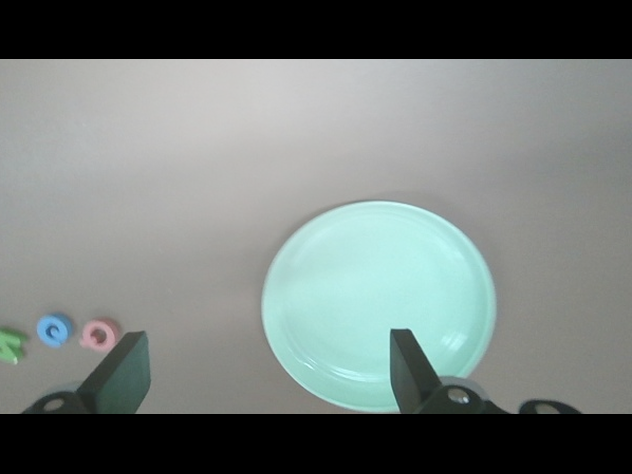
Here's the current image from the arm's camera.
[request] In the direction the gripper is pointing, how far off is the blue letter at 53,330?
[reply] About 23.2 centimeters.
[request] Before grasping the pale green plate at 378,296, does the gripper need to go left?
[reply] No.
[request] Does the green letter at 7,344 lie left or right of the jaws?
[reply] Left.
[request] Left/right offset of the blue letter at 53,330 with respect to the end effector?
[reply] Left 23.0 centimeters.
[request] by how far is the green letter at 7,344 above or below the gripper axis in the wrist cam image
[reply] Down 12.6 centimeters.
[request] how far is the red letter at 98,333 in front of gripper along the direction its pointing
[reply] About 23.5 centimeters.
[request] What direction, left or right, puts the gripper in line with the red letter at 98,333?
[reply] Left.
